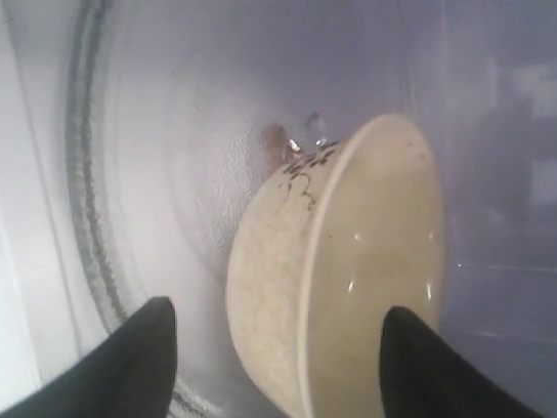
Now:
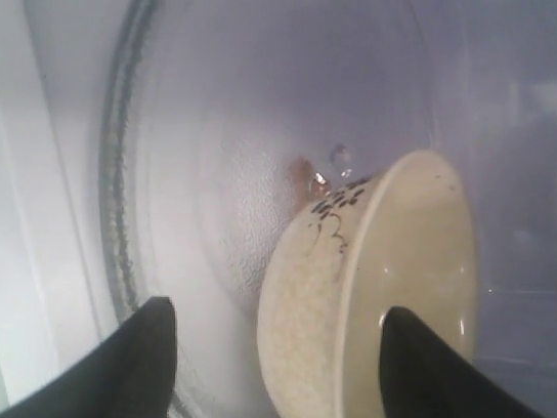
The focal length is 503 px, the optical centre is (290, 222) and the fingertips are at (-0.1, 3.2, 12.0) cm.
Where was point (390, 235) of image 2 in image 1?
[363, 200]
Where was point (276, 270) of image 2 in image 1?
[246, 229]
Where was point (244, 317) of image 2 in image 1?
[215, 278]
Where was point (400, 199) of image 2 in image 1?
[371, 163]
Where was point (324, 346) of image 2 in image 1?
[289, 299]
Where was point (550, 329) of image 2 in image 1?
[518, 303]
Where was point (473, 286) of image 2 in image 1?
[442, 252]
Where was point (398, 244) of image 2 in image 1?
[371, 210]
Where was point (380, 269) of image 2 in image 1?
[351, 236]
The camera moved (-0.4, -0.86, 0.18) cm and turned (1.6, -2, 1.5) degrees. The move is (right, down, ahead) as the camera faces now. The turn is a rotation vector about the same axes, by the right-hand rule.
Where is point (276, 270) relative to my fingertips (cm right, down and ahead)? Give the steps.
In image 1: (246, 229)
Lens distortion: small
With the camera's turn undone = (246, 229) rotated by (-1.6, 2, -1.5) degrees = (264, 244)
Shift in y = 244 - 270 = -26 px
Pixels from centre = 244 - 222 = 22 px
Depth = (focal length × move down - pixels from centre × move ahead) / shift = (503 × (-0.86) - 22 × 0.18) / (-26) = (-432.58 - 3.96) / (-26) = -436.54 / (-26) = 16.8 cm
Right of the camera = (x - centre x) × depth / focal length = (276 - 290) × 16.8 / 503 = -0.5 cm
Down from the camera = (y - centre y) × depth / focal length = (270 - 222) × 16.8 / 503 = 1.6 cm
Offset = (right, down, depth) - fingertips = (-0.5, 1.6, 16.8) - (-0.1, 3.2, 12.0) = (-0.4, -1.6, 4.8) cm
Is that point where the fingertips would close? no
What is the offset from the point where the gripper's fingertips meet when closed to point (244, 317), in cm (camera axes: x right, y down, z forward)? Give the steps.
In image 1: (215, 278)
Lens distortion: small
With the camera's turn undone = (215, 278) rotated by (-1.6, 2, -1.5) degrees = (234, 294)
Shift in y = 294 - 317 = -23 px
Pixels from centre = 294 - 222 = 72 px
Depth = (focal length × move down - pixels from centre × move ahead) / shift = (503 × (-0.86) - 72 × 0.18) / (-23) = (-432.58 - 12.96) / (-23) = -445.54 / (-23) = 19.4 cm
Right of the camera = (x - centre x) × depth / focal length = (244 - 290) × 19.4 / 503 = -1.8 cm
Down from the camera = (y - centre y) × depth / focal length = (317 - 222) × 19.4 / 503 = 3.7 cm
Offset = (right, down, depth) - fingertips = (-1.8, 3.7, 19.4) - (-0.1, 3.2, 12.0) = (-1.7, 0.5, 7.4) cm
Is that point where the fingertips would close? no
